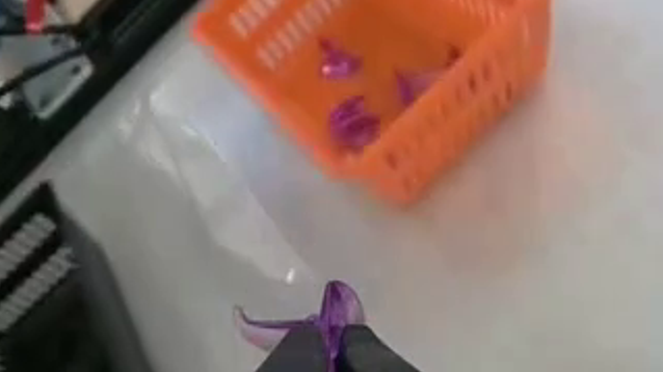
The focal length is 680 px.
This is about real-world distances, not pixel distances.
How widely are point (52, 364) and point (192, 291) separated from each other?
0.094 m

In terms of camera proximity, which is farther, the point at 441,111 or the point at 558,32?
the point at 558,32

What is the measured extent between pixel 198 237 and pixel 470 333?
0.161m

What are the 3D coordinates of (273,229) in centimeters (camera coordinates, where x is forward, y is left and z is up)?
(33.6, 3.0, -2.2)

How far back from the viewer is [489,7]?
31.7cm

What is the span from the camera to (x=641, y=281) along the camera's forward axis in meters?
0.243

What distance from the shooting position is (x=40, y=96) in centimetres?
47.3

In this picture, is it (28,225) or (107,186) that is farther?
(107,186)

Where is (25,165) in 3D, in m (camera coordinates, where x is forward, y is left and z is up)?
(0.466, 0.217, 0.015)

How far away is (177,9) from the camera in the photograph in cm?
46.8

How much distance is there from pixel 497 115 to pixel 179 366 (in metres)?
0.186

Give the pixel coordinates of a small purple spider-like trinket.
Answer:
(333, 314)

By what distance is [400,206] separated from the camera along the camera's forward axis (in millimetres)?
306

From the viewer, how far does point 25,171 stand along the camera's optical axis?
467 millimetres

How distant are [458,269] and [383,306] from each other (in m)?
0.034

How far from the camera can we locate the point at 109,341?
0.892ft

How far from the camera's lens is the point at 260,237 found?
0.337 m

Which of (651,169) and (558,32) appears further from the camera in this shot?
(558,32)
